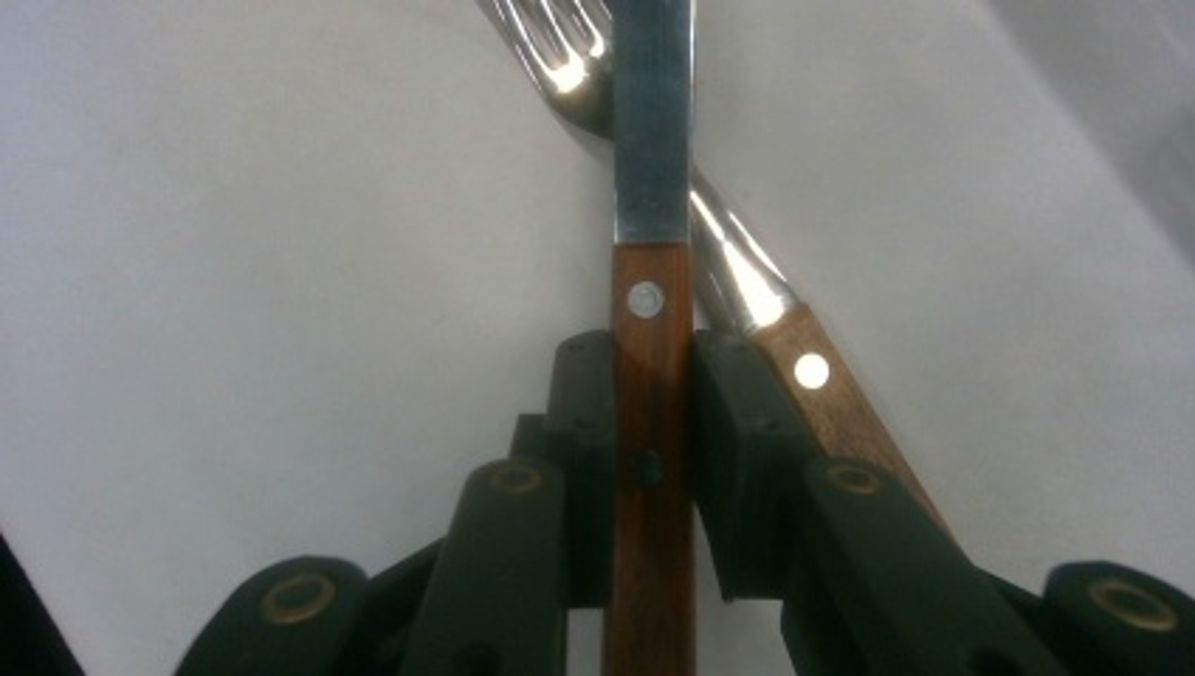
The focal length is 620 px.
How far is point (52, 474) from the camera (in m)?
0.117
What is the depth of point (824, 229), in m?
0.121
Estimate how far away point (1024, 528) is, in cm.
11.6
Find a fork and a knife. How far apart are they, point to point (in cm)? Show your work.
Fork: at (768, 302), depth ≈ 9.8 cm
Knife: at (655, 423), depth ≈ 8.7 cm
Difference across the image ≈ 2.6 cm
Depth difference = 9.8 − 8.7 = 1.1 cm
Straight-line distance = √(difference across the image² + depth difference²) = √(2.6² + 1.1²) = 2.8 cm
